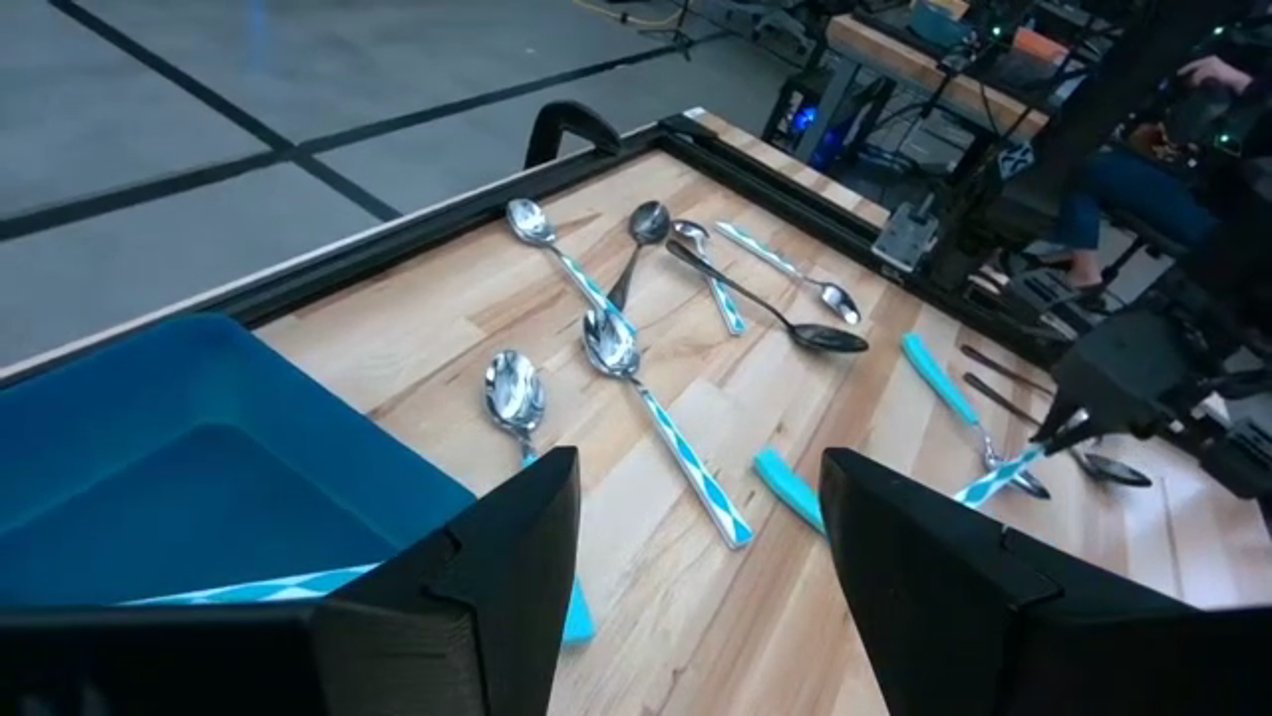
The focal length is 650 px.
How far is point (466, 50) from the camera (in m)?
3.007
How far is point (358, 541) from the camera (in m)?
0.323
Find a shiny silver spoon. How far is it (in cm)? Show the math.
Position in the image: (513, 388)
Opposite edges: (487, 407), (545, 407)
Size in the image = 545 − 487 = 58 px
Real size ≈ 3.6 cm
Depth = focal length × real size ÷ size in the image = 650 × 3.6 ÷ 58 = 40.3 cm
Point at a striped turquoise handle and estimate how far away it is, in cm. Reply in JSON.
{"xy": [726, 518], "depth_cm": 39.5}
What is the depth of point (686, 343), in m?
0.525
